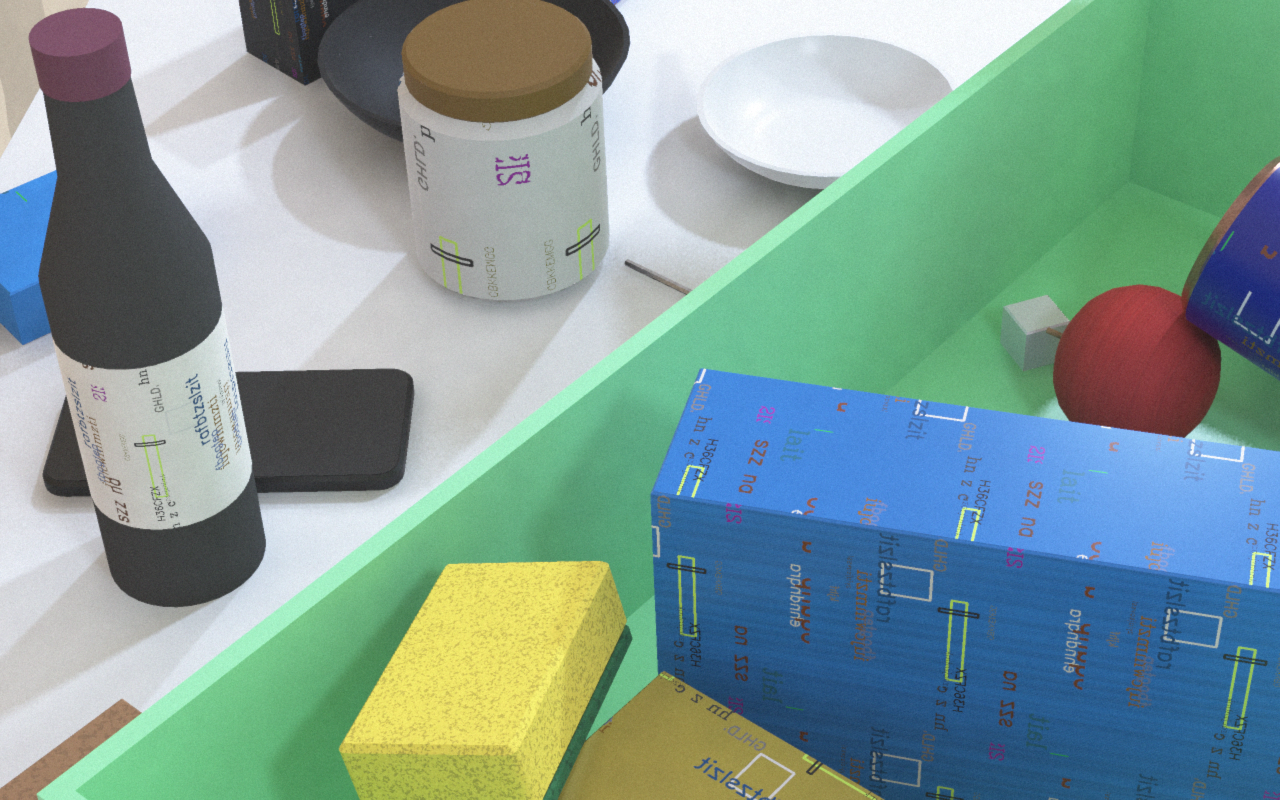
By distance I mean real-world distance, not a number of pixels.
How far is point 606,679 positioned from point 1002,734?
0.12 metres

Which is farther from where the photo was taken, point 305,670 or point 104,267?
point 104,267

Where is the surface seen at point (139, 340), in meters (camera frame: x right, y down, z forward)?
(-0.170, -0.020, 0.807)

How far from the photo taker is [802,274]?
870 mm

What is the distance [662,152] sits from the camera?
110.9cm

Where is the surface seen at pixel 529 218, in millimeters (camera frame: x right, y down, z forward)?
(-46, -76, 990)

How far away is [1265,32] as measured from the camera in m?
0.98

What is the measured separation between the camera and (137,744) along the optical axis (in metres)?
0.68

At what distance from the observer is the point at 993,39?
3.855ft

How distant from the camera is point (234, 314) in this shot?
3.361ft

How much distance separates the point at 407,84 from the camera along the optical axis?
98.0 centimetres

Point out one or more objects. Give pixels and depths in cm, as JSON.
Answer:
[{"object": "bottle", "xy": [140, 334], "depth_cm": 80.5}, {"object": "bowl", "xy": [816, 102], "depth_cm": 112.9}]

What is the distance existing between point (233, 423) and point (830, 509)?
10.54 inches

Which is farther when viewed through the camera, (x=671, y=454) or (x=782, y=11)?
(x=782, y=11)

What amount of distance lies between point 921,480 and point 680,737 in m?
0.10

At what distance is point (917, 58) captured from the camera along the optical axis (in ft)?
3.67

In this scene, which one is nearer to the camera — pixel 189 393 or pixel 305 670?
pixel 305 670

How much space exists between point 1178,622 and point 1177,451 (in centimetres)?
5.6
